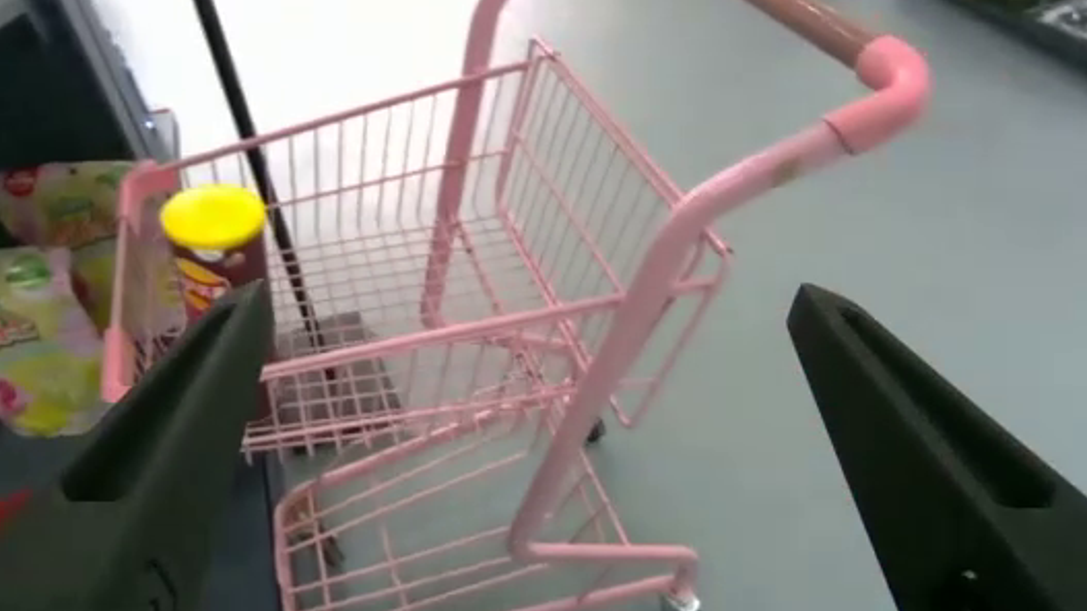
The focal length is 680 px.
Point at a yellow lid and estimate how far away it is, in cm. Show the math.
Pixel: (215, 215)
Opposite edges: (161, 216), (265, 216)
Size in pixels = 265 - 161 = 104 px
True size ≈ 6.9 cm
Distance from the camera = focal length · true size / size in pixels = 680 · 6.9 / 104 = 45.1 cm
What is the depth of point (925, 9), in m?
2.423
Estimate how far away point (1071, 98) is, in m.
2.015
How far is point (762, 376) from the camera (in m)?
1.374
